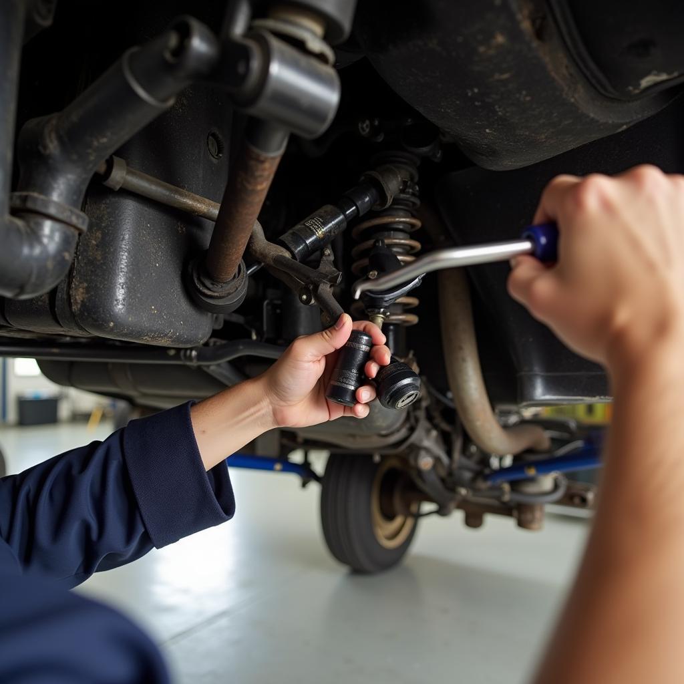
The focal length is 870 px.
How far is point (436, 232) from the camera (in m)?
1.373
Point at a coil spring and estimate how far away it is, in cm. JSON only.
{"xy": [393, 232], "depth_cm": 120.5}
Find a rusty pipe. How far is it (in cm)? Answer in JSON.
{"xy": [472, 375], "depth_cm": 142.3}
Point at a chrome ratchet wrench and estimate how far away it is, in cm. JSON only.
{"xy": [471, 256], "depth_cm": 78.3}
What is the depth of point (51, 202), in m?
0.804
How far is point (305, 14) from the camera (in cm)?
76.2
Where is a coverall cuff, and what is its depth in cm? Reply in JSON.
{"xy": [174, 477], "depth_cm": 103.7}
